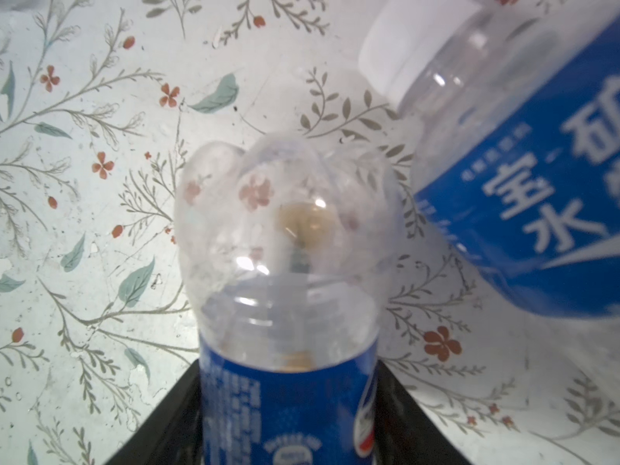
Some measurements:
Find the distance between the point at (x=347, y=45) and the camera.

~120 mm

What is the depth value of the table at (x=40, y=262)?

~149 mm

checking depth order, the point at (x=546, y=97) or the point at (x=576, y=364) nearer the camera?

The point at (x=546, y=97)

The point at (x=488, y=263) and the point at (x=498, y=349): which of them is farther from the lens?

The point at (x=498, y=349)

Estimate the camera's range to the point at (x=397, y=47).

~76 mm

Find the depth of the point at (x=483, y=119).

~63 mm

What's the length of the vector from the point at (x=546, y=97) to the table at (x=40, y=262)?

~238 mm

